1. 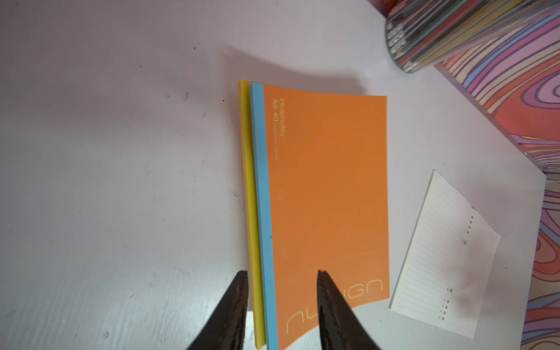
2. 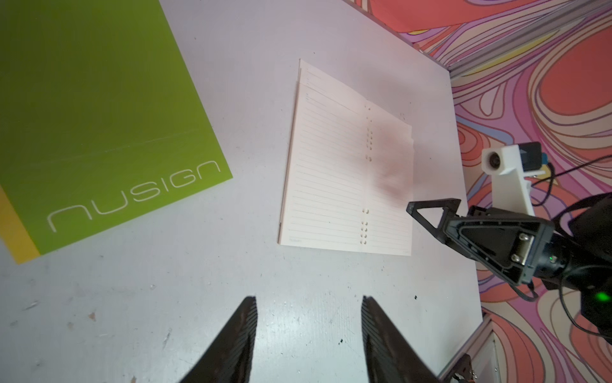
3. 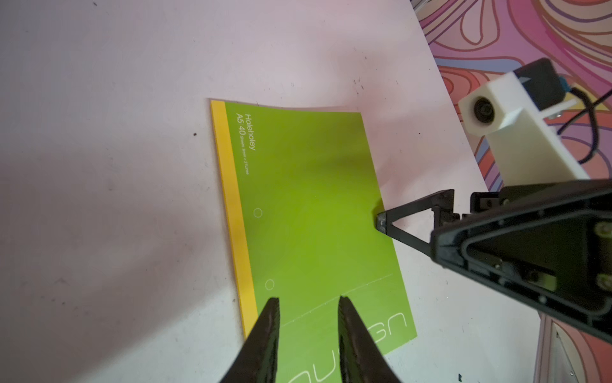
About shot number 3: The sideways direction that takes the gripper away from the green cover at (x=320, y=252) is left.
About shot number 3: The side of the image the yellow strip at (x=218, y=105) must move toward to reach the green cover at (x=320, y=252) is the right.
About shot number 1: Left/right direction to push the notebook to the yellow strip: left.
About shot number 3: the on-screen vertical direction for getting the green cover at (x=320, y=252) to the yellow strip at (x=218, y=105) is up
